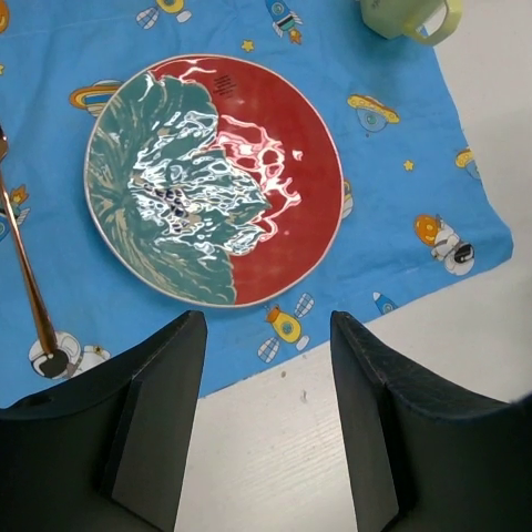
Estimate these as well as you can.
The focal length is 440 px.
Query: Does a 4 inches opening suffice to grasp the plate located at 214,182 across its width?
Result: no
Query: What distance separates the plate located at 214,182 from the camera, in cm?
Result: That's 37.1 centimetres.
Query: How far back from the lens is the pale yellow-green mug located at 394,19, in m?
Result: Looks like 0.413 metres.
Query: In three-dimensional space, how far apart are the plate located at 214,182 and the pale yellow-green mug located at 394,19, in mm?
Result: Estimated: 238 millimetres.
